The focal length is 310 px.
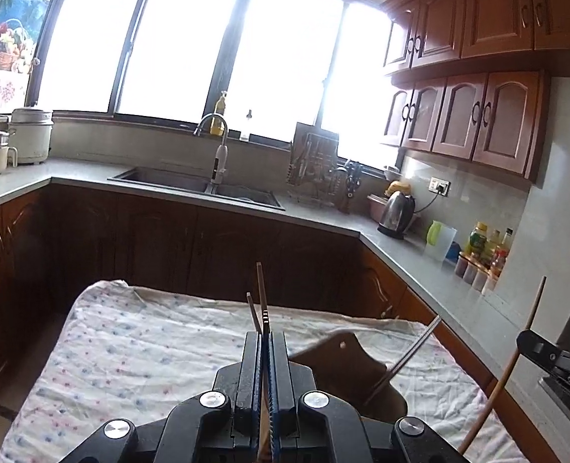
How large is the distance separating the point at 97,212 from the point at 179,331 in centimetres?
94.3

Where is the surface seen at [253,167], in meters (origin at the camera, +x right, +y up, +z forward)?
(-0.177, 0.374, 1.776)

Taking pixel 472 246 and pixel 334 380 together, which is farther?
pixel 472 246

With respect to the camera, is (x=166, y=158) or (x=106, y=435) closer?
(x=106, y=435)

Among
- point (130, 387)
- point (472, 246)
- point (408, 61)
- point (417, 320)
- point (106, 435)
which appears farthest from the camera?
point (408, 61)

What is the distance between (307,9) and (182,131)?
3.967 ft

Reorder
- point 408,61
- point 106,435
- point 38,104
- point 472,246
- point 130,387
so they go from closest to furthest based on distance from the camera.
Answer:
point 106,435 → point 130,387 → point 472,246 → point 408,61 → point 38,104

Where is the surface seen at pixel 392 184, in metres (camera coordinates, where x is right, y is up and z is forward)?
(0.648, 0.291, 1.785)

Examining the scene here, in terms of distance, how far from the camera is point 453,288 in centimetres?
96.3

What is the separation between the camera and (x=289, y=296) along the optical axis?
143.8cm

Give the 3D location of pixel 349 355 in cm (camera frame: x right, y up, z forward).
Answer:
(6.7, -12.5, 29.4)

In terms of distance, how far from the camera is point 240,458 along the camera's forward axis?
0.059m

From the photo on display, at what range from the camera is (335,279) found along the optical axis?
1.442 m

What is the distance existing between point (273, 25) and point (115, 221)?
157.3 centimetres

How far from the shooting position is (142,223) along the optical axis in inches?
47.68

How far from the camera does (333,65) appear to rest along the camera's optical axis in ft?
6.066

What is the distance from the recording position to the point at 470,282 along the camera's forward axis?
107.7 cm

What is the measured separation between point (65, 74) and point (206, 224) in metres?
1.597

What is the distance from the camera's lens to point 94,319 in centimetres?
44.1

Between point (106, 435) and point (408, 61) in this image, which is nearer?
point (106, 435)

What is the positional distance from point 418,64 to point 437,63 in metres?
0.168

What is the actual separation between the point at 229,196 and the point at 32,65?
1.753 m

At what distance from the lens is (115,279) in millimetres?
1261
